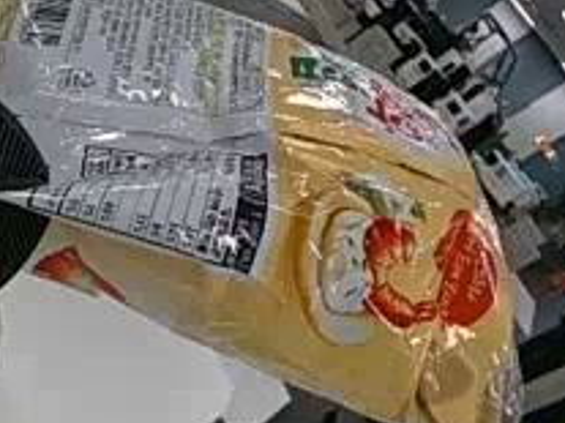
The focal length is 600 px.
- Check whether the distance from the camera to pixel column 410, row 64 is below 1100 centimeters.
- yep
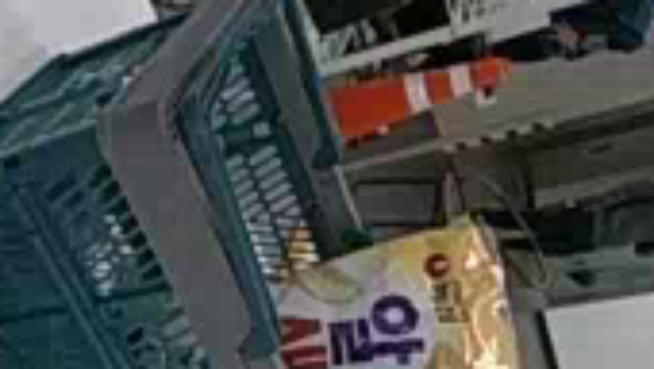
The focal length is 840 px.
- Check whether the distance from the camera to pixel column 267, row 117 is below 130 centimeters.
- yep
